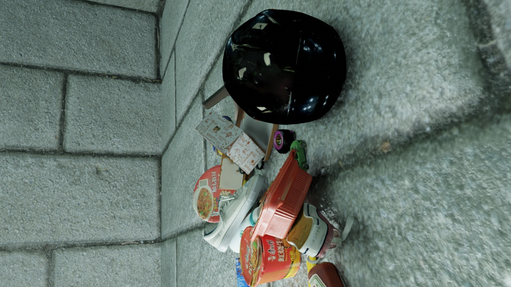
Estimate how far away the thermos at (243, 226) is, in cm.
104.1
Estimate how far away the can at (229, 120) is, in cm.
131.3
